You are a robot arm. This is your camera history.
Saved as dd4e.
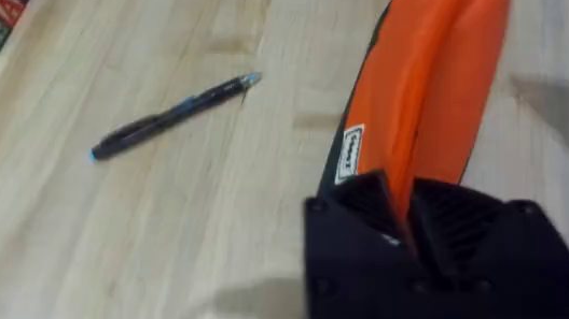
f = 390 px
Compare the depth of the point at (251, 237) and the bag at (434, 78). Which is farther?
The point at (251, 237)
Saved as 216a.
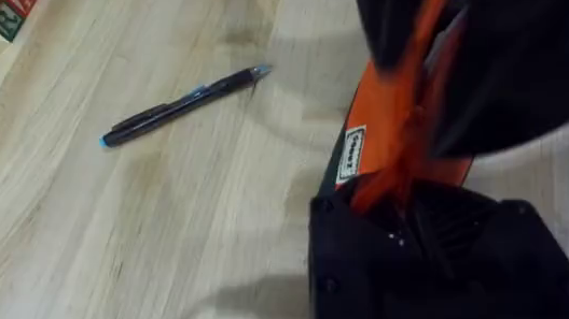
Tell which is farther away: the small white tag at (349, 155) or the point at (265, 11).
The point at (265, 11)
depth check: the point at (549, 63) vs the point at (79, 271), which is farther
The point at (79, 271)
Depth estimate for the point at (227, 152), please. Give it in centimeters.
30.3cm
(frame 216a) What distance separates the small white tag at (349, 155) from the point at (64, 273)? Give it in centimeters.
21.5cm
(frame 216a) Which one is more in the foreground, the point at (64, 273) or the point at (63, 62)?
The point at (64, 273)
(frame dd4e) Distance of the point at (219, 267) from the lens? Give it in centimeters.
26.8cm
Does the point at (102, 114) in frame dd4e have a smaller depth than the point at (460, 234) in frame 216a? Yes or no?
No
